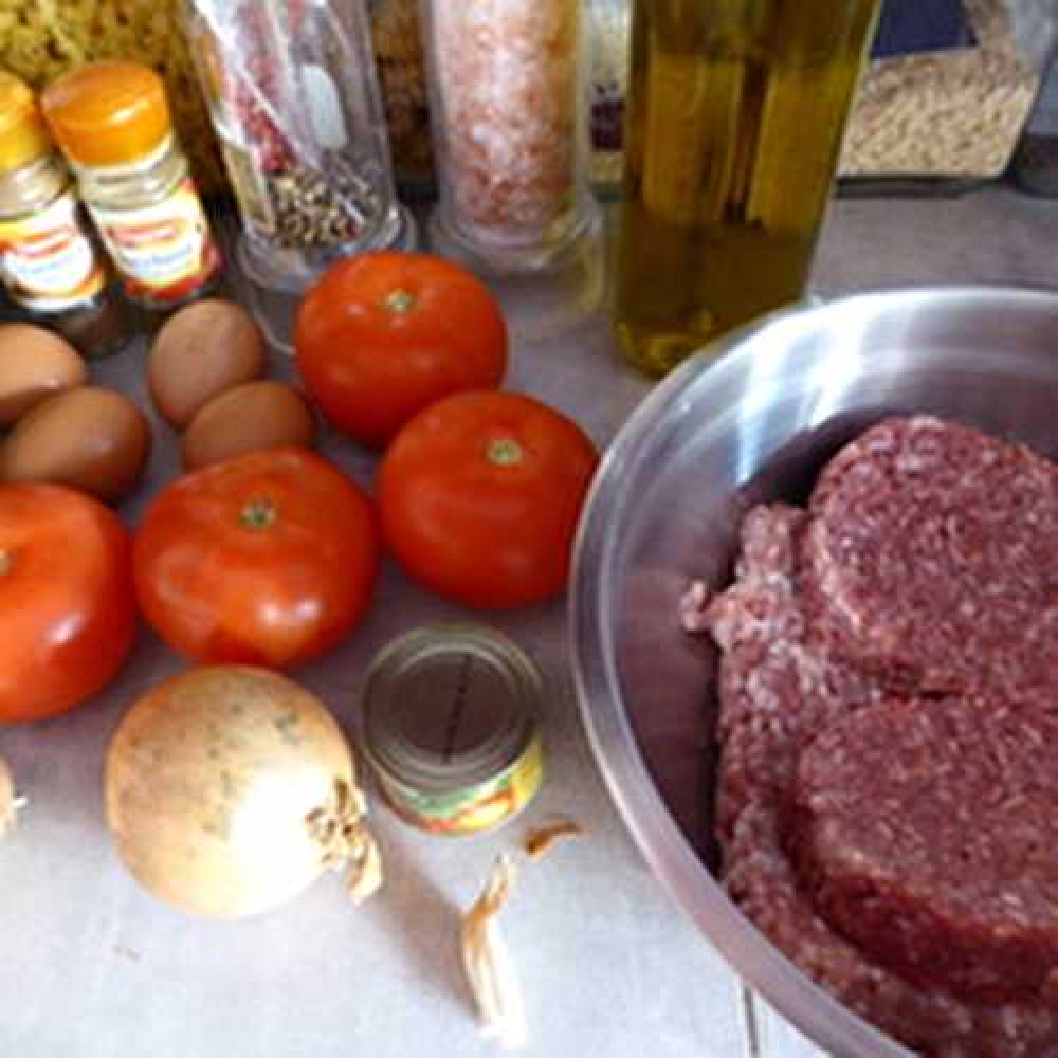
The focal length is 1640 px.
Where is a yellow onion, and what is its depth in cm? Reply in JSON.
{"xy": [233, 792], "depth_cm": 46.5}
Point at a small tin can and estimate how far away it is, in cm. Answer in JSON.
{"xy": [453, 728], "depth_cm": 50.9}
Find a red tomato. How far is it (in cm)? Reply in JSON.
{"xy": [257, 559], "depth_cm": 50.7}
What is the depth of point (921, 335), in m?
0.547
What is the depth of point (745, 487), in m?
0.563
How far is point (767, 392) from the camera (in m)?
0.542
